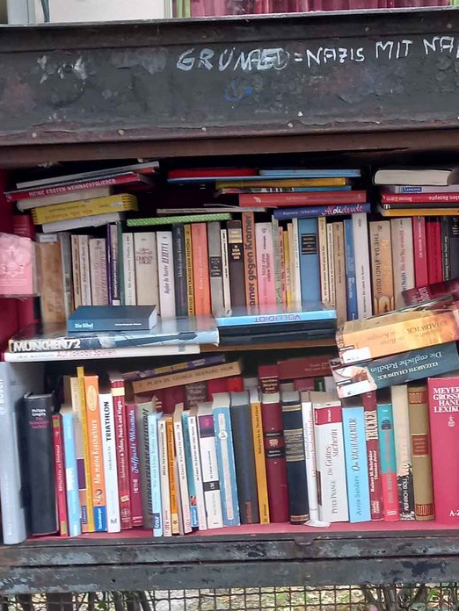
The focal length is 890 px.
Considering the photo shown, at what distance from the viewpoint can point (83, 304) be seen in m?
2.33

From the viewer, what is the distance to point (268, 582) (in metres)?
1.91

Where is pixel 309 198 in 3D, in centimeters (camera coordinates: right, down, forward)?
(20, -27, 228)

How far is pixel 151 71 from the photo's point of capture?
1907 millimetres

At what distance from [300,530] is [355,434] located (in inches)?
10.7

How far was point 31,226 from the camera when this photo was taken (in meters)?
2.30

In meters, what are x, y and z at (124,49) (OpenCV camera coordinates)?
(-0.22, -0.52, 1.90)

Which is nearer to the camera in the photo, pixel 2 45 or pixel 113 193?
pixel 2 45

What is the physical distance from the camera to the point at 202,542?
6.40 ft

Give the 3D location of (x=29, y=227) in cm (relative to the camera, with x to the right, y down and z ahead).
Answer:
(-50, -19, 229)

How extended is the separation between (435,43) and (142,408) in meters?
1.06

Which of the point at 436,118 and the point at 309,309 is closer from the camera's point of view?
the point at 436,118

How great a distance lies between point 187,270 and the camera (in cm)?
232

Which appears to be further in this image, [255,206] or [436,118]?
[255,206]

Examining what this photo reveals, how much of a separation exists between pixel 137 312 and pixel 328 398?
1.68ft

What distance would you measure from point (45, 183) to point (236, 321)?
603 millimetres

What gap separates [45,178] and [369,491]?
3.67ft

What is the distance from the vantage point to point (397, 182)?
2.28 metres

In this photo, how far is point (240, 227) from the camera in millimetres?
2326

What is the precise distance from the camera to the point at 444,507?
2.04m

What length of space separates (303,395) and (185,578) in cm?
54
